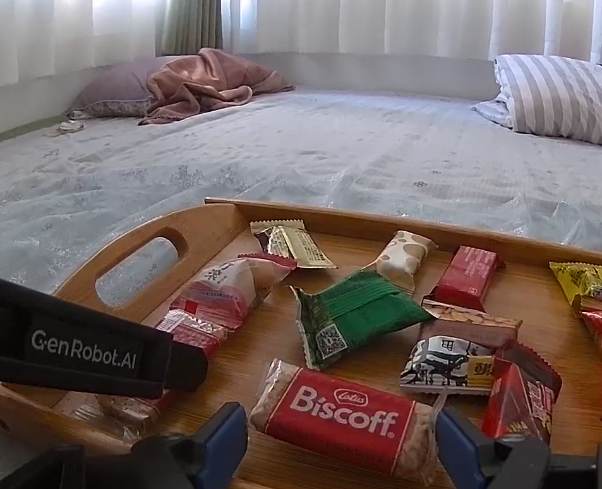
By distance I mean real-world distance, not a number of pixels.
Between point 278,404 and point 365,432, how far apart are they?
2.9 centimetres

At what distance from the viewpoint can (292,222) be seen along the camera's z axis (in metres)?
0.34

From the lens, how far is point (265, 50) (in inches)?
63.86

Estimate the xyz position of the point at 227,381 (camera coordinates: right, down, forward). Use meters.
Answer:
(-0.033, 0.059, 0.197)

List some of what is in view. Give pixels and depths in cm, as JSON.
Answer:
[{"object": "biscoff pack", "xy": [347, 410], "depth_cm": 13.8}, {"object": "red packet", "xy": [524, 397], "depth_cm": 15.2}]

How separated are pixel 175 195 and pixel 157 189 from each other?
0.03 meters

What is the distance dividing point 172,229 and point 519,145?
2.349 feet

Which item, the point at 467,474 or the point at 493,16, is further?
the point at 493,16

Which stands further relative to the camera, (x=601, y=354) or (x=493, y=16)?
(x=493, y=16)

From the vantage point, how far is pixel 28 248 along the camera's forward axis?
30.6 centimetres

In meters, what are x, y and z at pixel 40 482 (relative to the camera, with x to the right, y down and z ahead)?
(-0.050, 0.042, 0.070)

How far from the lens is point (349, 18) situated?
147.5cm

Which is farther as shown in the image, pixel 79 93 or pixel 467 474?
pixel 79 93

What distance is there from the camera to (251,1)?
1.55 metres

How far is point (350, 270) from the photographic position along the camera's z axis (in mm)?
291

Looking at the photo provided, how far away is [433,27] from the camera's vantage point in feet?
4.60

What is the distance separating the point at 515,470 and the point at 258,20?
5.724 feet

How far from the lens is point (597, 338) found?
192 mm
